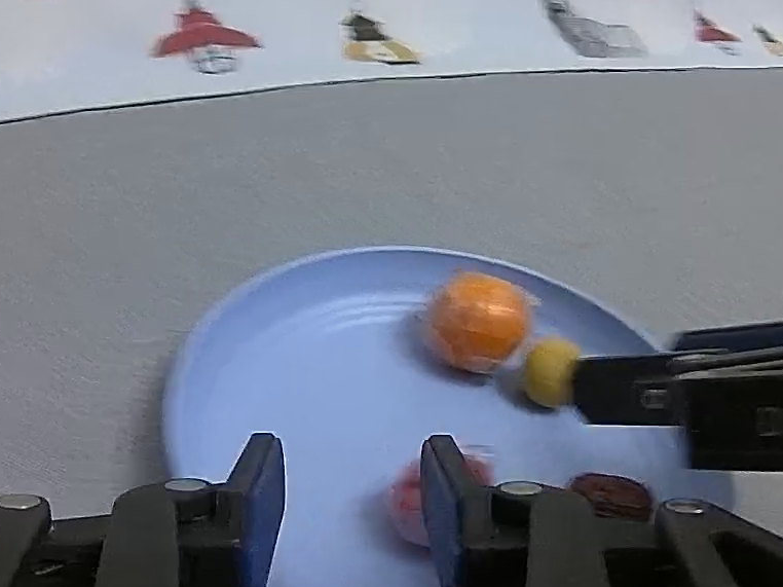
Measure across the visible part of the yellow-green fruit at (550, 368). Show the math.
Physical span: about 2.7 cm
Endpoints: (542, 405), (557, 338)
Span in the image = sqrt((557 - 542)^2 + (405 - 338)^2) = 69 px
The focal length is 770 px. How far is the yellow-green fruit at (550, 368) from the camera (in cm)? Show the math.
Depth = focal length * physical span / span in the image = 770 * 2.7 / 69 = 30.1 cm
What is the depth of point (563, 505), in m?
0.10
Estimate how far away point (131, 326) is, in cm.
30.4
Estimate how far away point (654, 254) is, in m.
0.41
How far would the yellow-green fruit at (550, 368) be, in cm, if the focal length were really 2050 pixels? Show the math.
Depth = focal length * physical span / span in the image = 2050 * 2.7 / 69 = 80.2 cm
